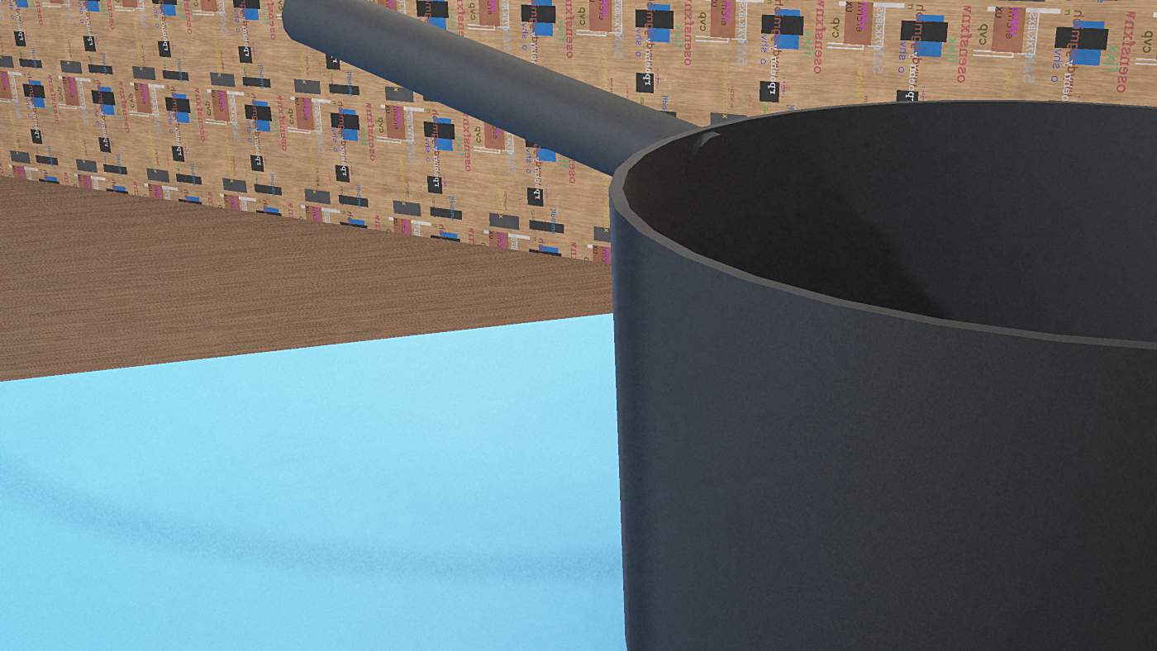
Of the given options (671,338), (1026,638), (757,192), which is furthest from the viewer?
(757,192)

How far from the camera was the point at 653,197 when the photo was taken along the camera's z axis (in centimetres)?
31.3

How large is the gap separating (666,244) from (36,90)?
393.6cm

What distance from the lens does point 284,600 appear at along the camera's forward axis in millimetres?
334

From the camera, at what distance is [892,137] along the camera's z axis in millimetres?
365

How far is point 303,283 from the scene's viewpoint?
288.4 cm

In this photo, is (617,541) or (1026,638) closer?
(1026,638)

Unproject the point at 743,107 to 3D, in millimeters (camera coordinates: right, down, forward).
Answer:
(353, -467, 2702)

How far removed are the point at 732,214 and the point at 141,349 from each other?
2351 millimetres

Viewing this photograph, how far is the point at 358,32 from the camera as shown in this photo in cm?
40.0

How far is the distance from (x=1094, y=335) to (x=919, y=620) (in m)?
0.194

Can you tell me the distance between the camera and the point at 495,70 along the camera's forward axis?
1.208ft

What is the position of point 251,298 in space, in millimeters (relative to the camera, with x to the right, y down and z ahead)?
(-724, -59, 2792)

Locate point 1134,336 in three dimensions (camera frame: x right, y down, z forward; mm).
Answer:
(162, 3, 367)

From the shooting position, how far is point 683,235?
332mm

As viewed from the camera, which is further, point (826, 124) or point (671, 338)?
point (826, 124)

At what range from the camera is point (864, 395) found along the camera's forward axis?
203mm

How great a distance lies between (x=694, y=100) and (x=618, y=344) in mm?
2537

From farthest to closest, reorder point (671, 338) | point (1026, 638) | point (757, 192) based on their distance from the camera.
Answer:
point (757, 192) > point (671, 338) > point (1026, 638)

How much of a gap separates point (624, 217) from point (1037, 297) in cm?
17.9

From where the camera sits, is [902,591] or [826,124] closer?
[902,591]

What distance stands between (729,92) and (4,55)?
7.618 feet

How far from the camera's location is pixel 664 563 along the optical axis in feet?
0.855
